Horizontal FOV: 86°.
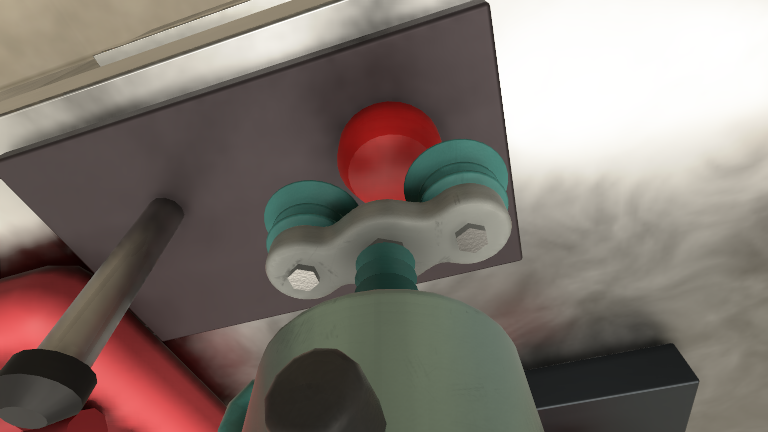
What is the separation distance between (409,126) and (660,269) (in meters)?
0.189

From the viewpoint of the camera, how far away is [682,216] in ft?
0.717

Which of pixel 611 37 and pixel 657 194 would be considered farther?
pixel 657 194

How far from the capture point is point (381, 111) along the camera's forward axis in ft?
0.511

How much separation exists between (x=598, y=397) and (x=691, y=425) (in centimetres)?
16.3

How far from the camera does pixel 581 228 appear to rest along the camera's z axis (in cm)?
22.2

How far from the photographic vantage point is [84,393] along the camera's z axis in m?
0.121

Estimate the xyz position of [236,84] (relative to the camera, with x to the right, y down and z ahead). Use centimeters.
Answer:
(-5.8, -5.1, 16.0)

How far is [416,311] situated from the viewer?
0.065m

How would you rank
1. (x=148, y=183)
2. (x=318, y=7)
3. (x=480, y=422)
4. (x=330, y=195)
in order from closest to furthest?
(x=480, y=422) → (x=330, y=195) → (x=318, y=7) → (x=148, y=183)

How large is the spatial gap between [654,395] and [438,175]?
0.254 metres

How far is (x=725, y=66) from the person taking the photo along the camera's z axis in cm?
17.2

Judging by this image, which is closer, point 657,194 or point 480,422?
point 480,422

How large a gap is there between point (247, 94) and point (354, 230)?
88 mm

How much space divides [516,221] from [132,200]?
18.3 cm

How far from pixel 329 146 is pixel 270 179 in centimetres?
3.2

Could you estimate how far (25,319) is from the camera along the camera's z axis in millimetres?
191

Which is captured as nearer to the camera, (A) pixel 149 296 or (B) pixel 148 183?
(B) pixel 148 183

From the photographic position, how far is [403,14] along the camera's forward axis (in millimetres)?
157

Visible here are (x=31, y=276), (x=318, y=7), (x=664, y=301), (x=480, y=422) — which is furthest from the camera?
(x=664, y=301)

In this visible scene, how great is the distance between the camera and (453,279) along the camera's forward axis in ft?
0.795

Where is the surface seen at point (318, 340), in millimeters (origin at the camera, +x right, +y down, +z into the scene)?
(-10, 19, 63)

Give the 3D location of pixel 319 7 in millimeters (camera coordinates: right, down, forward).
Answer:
(-24, -79, 155)
